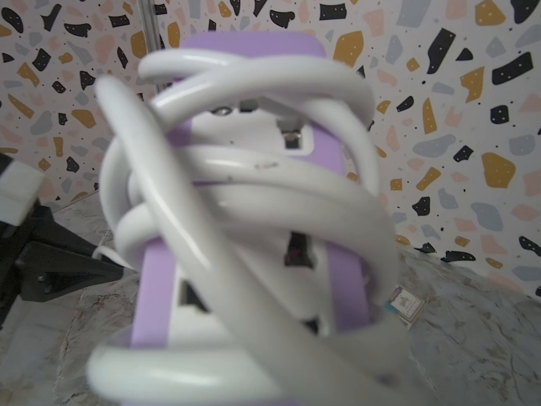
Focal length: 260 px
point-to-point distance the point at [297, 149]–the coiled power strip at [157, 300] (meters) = 0.05
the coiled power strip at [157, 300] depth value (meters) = 0.05
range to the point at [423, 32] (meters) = 0.44
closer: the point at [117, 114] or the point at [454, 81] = point at [117, 114]
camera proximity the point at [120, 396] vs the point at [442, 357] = point at [120, 396]
